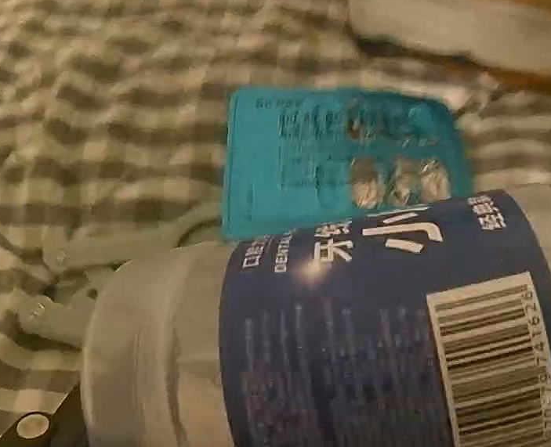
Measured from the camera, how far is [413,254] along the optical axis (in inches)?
2.91

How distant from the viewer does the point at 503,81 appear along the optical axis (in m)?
0.190

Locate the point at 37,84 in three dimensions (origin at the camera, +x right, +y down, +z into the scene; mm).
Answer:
(-118, -64, 208)

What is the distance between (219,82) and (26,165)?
9.3 centimetres

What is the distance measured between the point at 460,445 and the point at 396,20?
0.533 ft

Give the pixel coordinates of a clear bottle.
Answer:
(354, 355)

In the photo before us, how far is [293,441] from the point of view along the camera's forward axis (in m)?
0.068

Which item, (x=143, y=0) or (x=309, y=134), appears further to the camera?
(x=143, y=0)

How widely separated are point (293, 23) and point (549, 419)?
202mm

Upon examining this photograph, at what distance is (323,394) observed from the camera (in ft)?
0.222

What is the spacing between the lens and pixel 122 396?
0.251 ft

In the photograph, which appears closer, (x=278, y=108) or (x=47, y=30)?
(x=278, y=108)

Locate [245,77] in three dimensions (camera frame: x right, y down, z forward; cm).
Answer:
(-1.4, -6.2, 20.0)

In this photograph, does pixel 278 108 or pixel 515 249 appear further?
pixel 278 108

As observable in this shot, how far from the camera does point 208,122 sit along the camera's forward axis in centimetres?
19.3

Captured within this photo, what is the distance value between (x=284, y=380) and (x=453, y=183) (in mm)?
130

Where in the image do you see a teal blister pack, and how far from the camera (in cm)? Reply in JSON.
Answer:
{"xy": [338, 160], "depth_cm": 18.1}

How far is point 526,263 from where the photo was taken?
2.62 inches

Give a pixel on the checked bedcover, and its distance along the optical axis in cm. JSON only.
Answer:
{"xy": [103, 34], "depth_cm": 22.0}

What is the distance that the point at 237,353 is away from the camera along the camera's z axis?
2.86 inches
